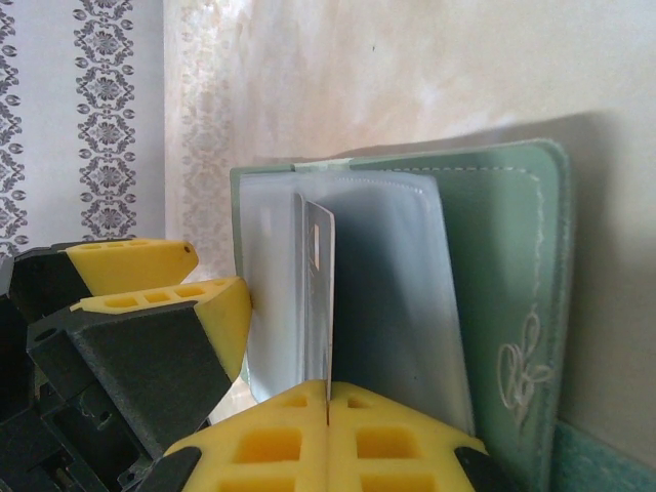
Question: Judging from the image, how far is the point at (x=426, y=59) from the credit card seen at (x=320, y=277) (inches)? Round it. Return JSON.
Answer: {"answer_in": 2}

Question: Judging from the image, how far is the open card holder seen at (x=502, y=256) from the point at (x=155, y=347) (inches)? Round it. Return JSON.
Answer: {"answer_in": 4}

Question: Judging from the image, how far is the point at (x=456, y=246) from the point at (x=54, y=428) (inches)? Round it. Return JSON.
Answer: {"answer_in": 5}

Question: Judging from the image, how far is the point at (x=515, y=338) from the point at (x=278, y=373) (inches)? Round it. Return JSON.
Answer: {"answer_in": 4}

Question: Which is the far one, the point at (x=155, y=347) or the open card holder seen at (x=502, y=256)? Return JSON.
Answer: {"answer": "point at (x=155, y=347)"}

Question: i need the depth for the point at (x=278, y=373)
(in inches) Round it. Return JSON.
Answer: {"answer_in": 6}

Question: Please tell me the depth of the point at (x=158, y=16) as seen from the camera. (in inches) Round it. Return JSON.
Answer: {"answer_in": 22}

Question: the point at (x=515, y=338) or the credit card seen at (x=320, y=277) nearer to camera
Return JSON.
Answer: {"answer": "point at (x=515, y=338)"}

